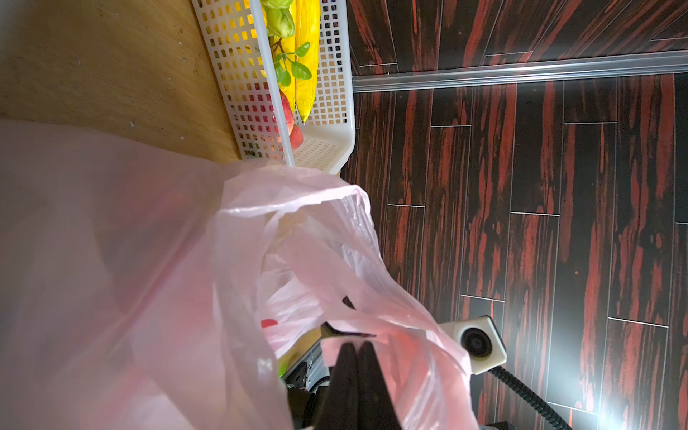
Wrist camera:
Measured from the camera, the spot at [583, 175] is 61.1 cm away.
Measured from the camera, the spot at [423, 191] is 71.4 cm away.
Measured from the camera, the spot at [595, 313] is 59.4 cm away.
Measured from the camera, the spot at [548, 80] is 64.1 cm away.
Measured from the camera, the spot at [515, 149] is 65.4 cm away.
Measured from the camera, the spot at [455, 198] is 68.8 cm away.
